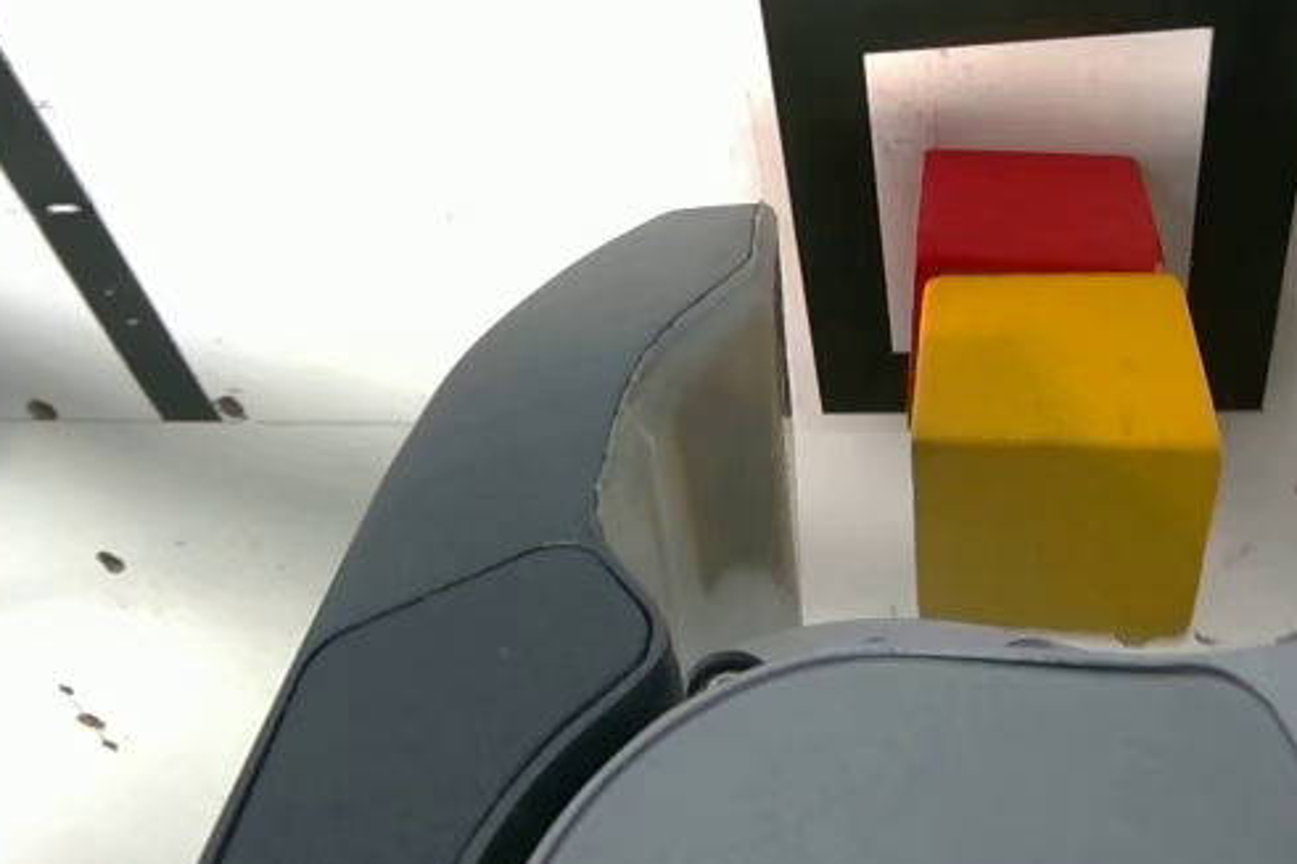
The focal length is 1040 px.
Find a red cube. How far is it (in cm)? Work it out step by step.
Pixel: (997, 210)
Edge pixels: (917, 257), (1160, 257)
Apparent span = 1160 - 917 = 243 px
True span ≈ 3.9 cm
Distance from the camera = focal length · true span / apparent span = 1040 · 3.9 / 243 = 16.7 cm
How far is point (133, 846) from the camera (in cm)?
47.3
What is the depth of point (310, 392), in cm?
27.2
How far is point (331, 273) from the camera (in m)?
0.25
